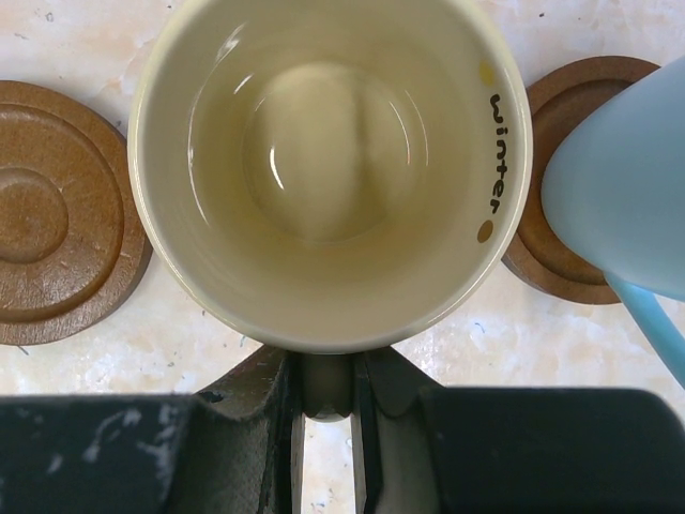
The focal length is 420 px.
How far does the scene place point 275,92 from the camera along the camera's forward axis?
0.126m

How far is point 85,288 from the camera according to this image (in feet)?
0.582

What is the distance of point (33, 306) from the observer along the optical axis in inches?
6.97

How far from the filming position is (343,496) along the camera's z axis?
0.664 feet

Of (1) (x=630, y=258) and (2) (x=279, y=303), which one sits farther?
(1) (x=630, y=258)

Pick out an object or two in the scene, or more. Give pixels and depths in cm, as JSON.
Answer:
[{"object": "cream cup", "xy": [326, 161], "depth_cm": 13.5}]

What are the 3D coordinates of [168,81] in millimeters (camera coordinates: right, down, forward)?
(-37, -38, 89)

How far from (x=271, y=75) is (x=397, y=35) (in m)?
0.038

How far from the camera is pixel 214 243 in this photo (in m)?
0.107

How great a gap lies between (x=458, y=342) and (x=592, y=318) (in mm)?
67

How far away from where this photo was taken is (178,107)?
9.6 cm

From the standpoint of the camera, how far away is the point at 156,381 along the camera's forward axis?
0.192 metres

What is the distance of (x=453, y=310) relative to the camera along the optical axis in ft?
0.308

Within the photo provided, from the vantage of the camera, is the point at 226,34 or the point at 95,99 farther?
the point at 95,99

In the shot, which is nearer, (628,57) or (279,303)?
(279,303)

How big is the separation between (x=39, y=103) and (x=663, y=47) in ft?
0.901

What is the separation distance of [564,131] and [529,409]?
184 mm

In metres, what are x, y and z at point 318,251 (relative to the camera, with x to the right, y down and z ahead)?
(-0.008, -0.003, 0.136)
